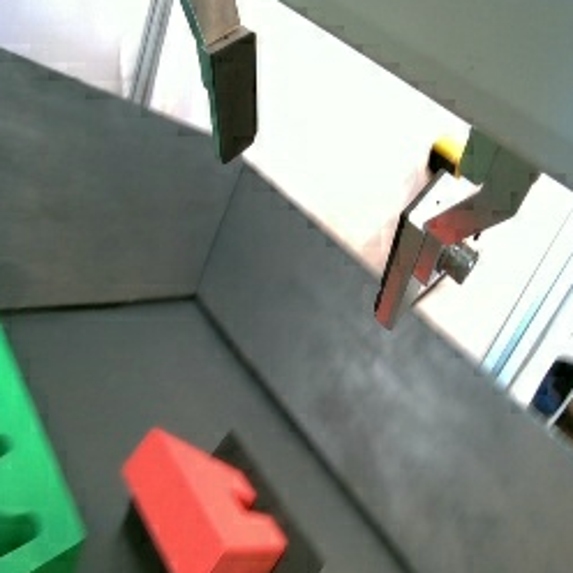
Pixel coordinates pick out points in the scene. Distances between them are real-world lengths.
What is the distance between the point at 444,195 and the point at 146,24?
103.0cm

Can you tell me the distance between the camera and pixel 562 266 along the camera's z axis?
1.545 ft

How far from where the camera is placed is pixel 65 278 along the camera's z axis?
0.40 meters

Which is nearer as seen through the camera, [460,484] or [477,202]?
[477,202]

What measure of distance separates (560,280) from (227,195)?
19.52 inches

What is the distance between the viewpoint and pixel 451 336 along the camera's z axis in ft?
1.83

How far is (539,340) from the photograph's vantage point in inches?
18.87

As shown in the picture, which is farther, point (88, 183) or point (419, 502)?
point (88, 183)

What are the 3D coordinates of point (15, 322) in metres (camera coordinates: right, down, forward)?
(-0.272, 0.027, 0.355)

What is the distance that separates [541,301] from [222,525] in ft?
1.58

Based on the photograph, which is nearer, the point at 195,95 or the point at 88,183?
the point at 88,183

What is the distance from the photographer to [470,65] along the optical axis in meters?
0.06

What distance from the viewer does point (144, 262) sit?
48.0cm

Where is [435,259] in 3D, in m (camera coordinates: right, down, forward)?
(0.043, -0.006, 0.104)

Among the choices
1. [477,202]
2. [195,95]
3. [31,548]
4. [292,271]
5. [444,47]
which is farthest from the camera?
[195,95]

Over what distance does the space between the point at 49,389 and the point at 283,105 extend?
0.57 m

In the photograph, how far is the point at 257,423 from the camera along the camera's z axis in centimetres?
43.0

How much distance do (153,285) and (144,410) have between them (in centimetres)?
16.4

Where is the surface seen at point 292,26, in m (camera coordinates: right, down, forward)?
(0.012, -0.397, 0.731)

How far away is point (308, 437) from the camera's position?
441mm

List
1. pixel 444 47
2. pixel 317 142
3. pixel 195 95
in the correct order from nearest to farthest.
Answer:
pixel 444 47 → pixel 317 142 → pixel 195 95

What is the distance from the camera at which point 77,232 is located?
412mm
